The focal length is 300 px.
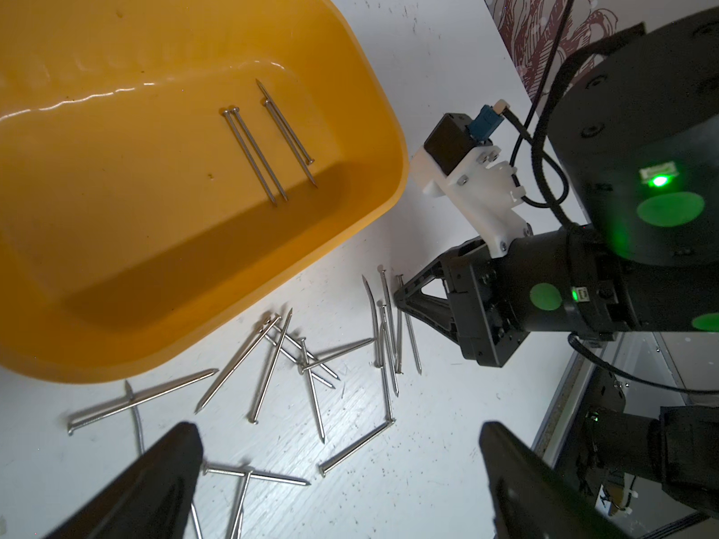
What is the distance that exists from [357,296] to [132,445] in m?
0.174

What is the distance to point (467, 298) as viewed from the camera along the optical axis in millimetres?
191

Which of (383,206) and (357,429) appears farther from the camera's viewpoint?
(357,429)

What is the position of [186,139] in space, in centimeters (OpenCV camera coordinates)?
(-12.0, -8.4, 20.1)

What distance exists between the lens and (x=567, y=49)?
48.8cm

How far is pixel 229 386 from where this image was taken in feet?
0.642

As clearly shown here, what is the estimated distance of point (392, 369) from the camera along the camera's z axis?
26.7 centimetres

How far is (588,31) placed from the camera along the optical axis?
0.465 metres

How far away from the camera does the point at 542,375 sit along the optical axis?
387mm

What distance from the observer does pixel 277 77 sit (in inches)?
9.64

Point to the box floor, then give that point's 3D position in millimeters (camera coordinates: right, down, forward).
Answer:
[272,149], at (-70, -89, 235)

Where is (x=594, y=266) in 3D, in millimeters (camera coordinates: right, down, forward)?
(119, -2, 161)

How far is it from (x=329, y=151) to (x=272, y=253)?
103mm

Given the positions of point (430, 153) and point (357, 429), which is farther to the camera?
point (357, 429)

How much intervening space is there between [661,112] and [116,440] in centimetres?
27.1

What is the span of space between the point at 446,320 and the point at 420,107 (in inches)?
9.43

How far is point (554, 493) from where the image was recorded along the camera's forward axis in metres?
0.069

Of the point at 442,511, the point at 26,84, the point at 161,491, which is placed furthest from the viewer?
the point at 442,511
